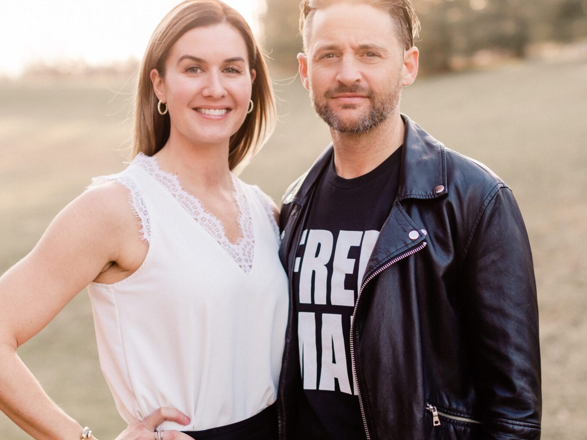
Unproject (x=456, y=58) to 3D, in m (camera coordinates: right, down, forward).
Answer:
(8.91, -8.88, 35.49)

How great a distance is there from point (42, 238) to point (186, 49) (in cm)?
98

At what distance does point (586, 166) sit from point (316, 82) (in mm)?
11513

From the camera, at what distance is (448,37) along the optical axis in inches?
1272

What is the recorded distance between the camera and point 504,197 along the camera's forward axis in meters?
2.33

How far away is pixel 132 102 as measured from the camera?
115 inches

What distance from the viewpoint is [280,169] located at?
16869 millimetres

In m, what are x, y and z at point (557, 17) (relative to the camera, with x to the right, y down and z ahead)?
(12.90, -9.96, 31.85)

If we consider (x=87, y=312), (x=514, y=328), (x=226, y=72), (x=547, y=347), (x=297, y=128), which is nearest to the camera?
(x=514, y=328)

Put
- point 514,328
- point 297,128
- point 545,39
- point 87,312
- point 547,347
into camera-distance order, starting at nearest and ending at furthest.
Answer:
point 514,328 → point 547,347 → point 87,312 → point 297,128 → point 545,39

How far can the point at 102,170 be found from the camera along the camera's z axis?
65.8 ft

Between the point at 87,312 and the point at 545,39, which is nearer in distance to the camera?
the point at 87,312

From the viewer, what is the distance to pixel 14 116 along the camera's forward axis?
34.8 meters

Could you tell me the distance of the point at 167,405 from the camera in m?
2.43

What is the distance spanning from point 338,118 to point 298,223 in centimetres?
51

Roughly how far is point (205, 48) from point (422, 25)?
96.7 feet

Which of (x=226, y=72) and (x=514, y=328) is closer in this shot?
(x=514, y=328)

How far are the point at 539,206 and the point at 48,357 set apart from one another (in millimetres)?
8314

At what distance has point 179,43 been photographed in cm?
266

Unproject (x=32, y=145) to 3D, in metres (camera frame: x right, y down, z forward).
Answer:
(-10.78, -3.07, 26.22)

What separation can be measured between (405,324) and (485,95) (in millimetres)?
23543

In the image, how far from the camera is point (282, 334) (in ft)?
8.92

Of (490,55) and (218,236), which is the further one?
(490,55)
